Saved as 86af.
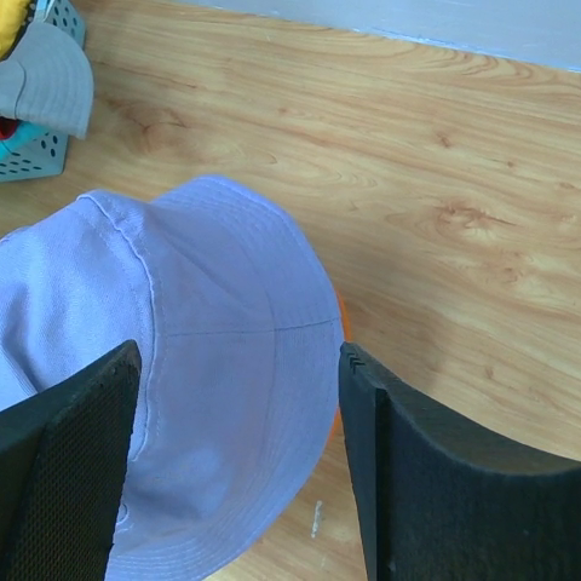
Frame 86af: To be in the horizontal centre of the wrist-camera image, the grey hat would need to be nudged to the right.
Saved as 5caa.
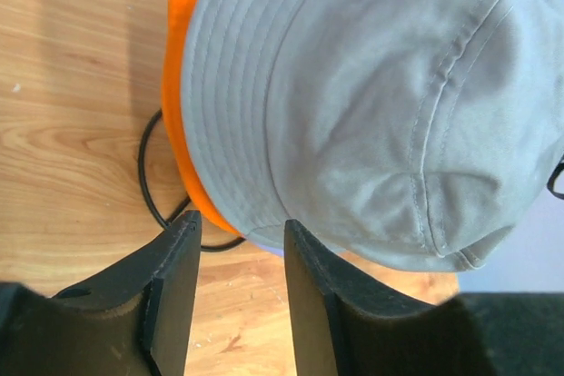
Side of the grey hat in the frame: right.
